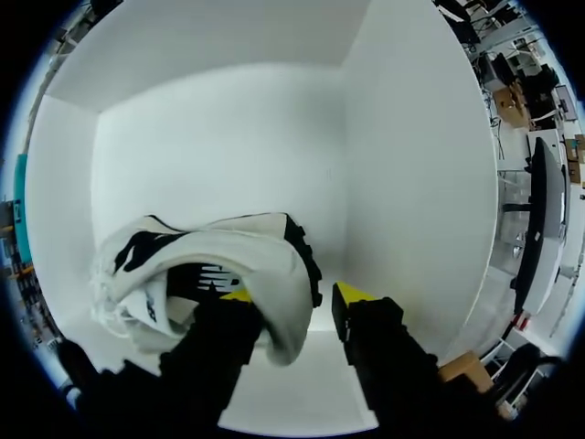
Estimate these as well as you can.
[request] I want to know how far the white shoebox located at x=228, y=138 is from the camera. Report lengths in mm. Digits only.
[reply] 166
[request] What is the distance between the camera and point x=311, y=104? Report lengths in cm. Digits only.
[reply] 16.3
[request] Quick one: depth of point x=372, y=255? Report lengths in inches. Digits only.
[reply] 5.1
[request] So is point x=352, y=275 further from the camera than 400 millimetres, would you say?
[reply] no
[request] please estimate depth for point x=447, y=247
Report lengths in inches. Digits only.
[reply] 2.4
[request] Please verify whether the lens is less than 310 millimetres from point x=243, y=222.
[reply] yes
